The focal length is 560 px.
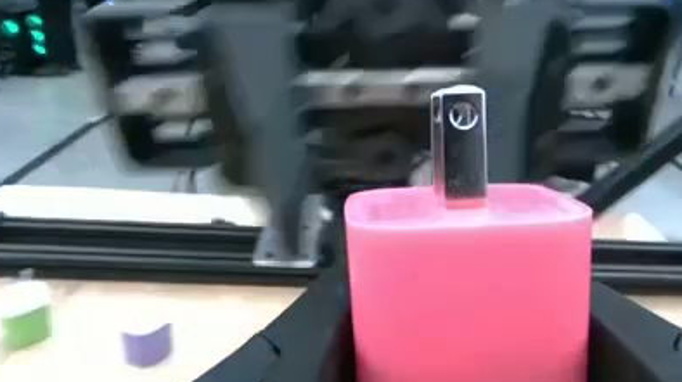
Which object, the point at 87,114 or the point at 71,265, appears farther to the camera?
the point at 87,114

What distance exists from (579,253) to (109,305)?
447 mm

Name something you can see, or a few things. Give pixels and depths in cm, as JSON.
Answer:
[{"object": "block", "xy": [469, 324], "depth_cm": 7.3}]

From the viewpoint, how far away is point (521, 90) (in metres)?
0.15

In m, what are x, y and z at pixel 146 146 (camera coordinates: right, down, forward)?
(-0.066, -0.015, 0.198)

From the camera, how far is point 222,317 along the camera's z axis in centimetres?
44.8

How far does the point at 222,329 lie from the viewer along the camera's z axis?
0.43 meters

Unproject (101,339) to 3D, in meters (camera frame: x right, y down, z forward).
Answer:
(-0.170, 0.107, 0.420)

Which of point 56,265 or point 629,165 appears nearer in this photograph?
point 629,165

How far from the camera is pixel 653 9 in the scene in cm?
16.1

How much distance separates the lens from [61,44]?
14.399ft

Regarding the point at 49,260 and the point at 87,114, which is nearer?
the point at 49,260

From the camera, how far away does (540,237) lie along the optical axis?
2.83 inches

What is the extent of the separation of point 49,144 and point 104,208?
293.7 cm

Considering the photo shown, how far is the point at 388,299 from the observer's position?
74 mm

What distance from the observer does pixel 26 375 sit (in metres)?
0.39

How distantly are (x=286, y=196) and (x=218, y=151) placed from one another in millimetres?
66

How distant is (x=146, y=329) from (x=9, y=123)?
362.5 centimetres
